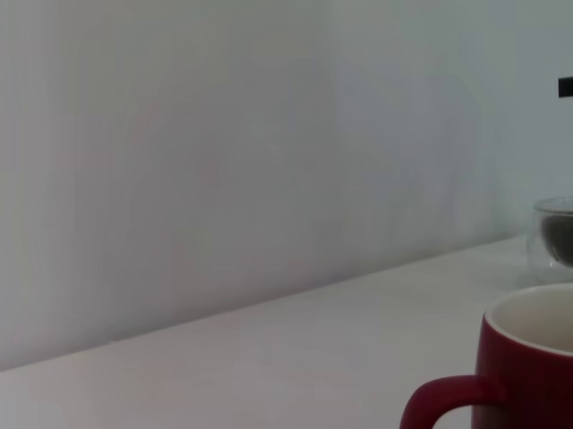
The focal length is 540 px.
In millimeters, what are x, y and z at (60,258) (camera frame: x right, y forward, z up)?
(-188, 471, -36)

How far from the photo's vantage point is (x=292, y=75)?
55.7 cm

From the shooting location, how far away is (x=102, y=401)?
0.40m

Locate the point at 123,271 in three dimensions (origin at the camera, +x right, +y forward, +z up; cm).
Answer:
(-14.4, 50.1, -5.0)

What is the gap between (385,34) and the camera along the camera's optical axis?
1.996 ft

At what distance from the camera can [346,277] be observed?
63.9cm

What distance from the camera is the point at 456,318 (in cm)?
49.5

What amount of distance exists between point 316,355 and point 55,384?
0.682 ft

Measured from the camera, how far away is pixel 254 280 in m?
0.57

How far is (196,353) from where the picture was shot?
0.47 m

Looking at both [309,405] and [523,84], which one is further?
[523,84]

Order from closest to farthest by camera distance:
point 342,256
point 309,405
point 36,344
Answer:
point 309,405 < point 36,344 < point 342,256

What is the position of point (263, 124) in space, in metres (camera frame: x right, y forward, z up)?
(-0.017, 0.550, 0.093)

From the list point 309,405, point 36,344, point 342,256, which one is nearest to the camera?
point 309,405

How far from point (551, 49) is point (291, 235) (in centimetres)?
47.3

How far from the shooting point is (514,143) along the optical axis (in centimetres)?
74.8

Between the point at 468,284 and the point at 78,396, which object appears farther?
the point at 468,284

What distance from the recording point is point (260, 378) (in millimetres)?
415

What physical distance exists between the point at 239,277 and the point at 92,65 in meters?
0.25

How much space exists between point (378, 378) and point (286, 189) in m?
0.24

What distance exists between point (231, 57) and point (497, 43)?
0.38 m

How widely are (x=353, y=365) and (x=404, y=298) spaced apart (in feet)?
0.50

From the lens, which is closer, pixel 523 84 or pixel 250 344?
pixel 250 344
